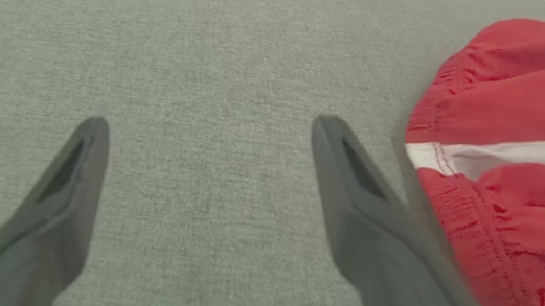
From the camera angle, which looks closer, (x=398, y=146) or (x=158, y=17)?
(x=398, y=146)

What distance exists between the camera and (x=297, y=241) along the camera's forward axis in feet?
0.673

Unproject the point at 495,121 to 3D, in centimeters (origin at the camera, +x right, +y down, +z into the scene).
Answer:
(9.7, -1.4, 23.5)

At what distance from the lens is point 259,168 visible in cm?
22.3

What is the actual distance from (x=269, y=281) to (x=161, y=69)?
120 mm

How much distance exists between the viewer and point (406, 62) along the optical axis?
0.314 meters

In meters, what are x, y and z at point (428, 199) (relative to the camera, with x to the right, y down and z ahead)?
(0.066, 0.020, 0.227)

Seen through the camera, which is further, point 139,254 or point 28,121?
point 28,121

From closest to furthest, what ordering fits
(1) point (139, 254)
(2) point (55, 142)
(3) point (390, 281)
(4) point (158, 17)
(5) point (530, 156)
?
(3) point (390, 281)
(1) point (139, 254)
(2) point (55, 142)
(5) point (530, 156)
(4) point (158, 17)

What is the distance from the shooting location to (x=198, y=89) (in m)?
0.247

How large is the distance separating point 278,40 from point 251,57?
0.030 meters

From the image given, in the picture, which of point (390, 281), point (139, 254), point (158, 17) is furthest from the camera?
point (158, 17)

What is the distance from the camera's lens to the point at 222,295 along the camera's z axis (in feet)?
0.604

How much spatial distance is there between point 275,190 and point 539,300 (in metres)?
0.103

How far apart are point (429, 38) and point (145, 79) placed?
20.3cm

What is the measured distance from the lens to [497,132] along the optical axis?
0.768 feet

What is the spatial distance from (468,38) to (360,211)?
323 millimetres

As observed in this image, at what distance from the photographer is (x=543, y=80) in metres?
0.247

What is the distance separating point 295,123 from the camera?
0.814 feet

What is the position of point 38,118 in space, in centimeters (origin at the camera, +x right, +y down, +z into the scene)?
(-10.2, -1.5, 20.9)

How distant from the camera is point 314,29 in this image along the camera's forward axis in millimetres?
315

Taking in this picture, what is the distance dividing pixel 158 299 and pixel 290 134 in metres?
0.102

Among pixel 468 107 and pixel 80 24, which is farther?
pixel 80 24
